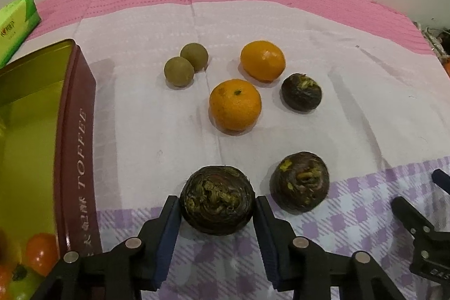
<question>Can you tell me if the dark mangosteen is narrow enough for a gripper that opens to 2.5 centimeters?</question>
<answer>no</answer>
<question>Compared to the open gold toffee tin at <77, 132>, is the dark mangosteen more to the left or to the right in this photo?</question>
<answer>right</answer>
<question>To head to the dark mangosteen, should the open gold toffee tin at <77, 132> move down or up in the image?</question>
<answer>down</answer>
